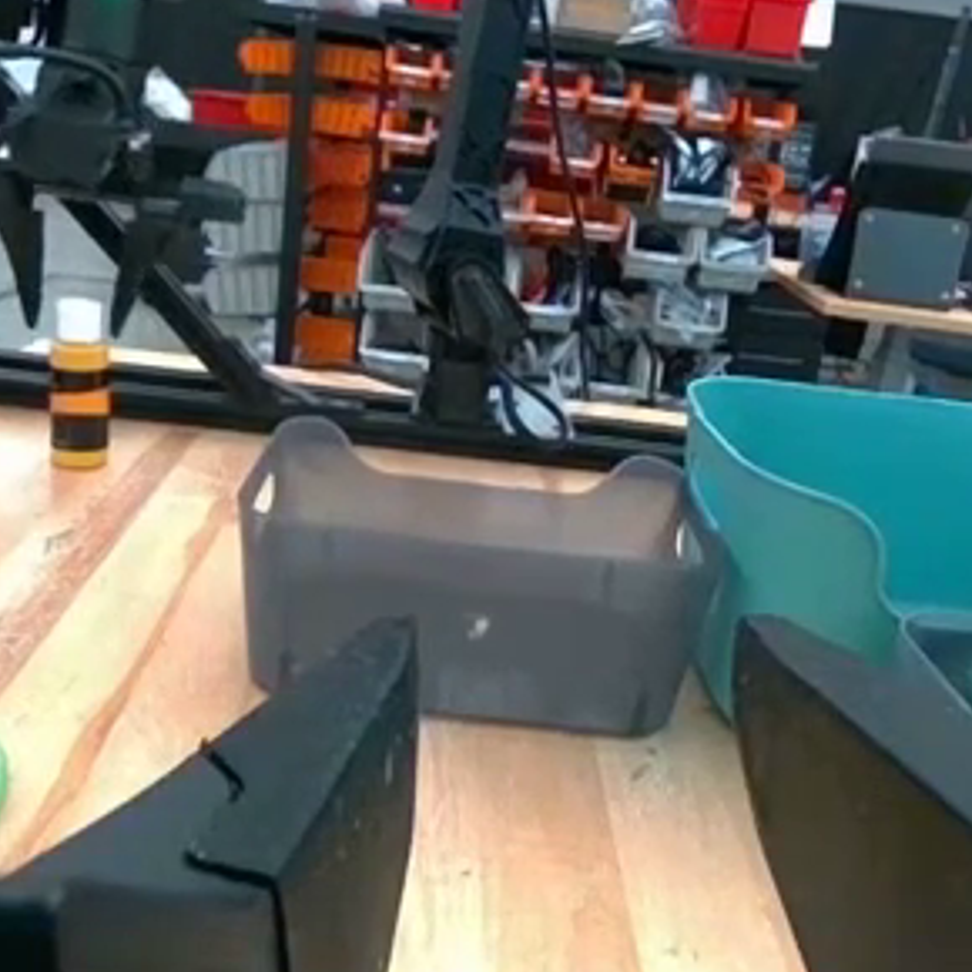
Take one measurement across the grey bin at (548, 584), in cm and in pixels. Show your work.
Physical span ≈ 18.0 cm
Opposite edges: (243, 549), (702, 606)
Span in the image = √((702 - 243)² + (606 - 549)²) = 463 px
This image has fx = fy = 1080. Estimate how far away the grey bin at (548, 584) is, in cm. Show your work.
Depth = focal length · physical span / span in the image = 1080 · 18.0 / 463 = 42.0 cm
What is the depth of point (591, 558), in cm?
41.5
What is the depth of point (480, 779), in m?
0.41
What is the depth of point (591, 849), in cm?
37.5
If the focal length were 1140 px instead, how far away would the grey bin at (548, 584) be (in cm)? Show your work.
Depth = focal length · physical span / span in the image = 1140 · 18.0 / 463 = 44.3 cm
